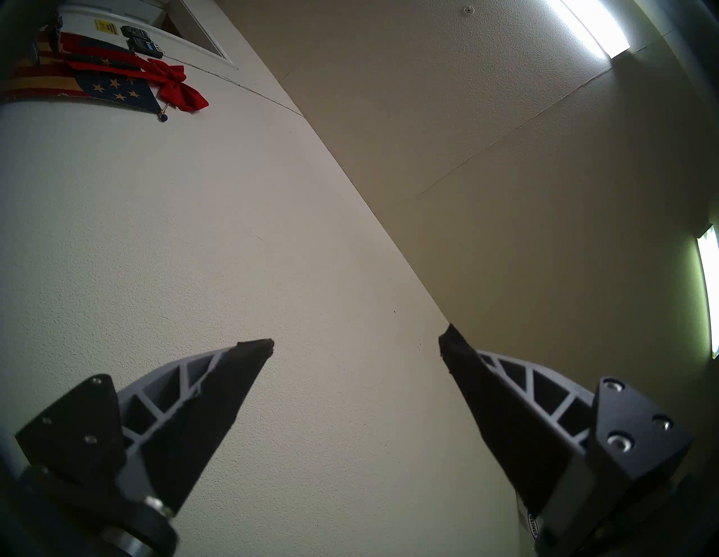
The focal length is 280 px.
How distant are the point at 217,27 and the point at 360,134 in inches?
48.71

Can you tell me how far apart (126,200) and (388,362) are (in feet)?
2.875

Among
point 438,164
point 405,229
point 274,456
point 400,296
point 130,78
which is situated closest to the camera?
point 274,456

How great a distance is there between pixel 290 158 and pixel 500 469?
1.911 m

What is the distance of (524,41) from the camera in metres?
1.345

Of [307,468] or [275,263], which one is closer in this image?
[307,468]

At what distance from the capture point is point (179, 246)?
0.530 metres

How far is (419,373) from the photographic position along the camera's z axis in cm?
111.3

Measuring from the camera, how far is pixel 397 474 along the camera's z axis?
0.667 meters

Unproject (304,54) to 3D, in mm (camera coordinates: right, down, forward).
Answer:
(-364, -1556, 1768)

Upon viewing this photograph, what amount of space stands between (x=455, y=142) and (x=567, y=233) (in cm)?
90.8

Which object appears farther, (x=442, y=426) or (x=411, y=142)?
(x=411, y=142)

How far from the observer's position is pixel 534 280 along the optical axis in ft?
5.551

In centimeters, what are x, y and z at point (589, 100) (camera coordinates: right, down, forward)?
(141.1, -103.8, 130.9)

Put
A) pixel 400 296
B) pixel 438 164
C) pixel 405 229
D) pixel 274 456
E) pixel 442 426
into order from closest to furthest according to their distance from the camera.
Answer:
pixel 274 456
pixel 442 426
pixel 400 296
pixel 438 164
pixel 405 229

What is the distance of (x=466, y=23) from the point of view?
4.662 ft

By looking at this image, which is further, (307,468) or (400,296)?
(400,296)

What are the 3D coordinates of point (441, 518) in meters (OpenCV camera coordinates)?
(0.256, 0.733, 0.686)

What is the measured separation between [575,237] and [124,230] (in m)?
2.113

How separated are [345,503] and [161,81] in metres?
1.216

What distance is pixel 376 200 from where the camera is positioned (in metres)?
1.891

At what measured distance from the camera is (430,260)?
6.160ft

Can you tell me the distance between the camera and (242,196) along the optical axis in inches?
31.34
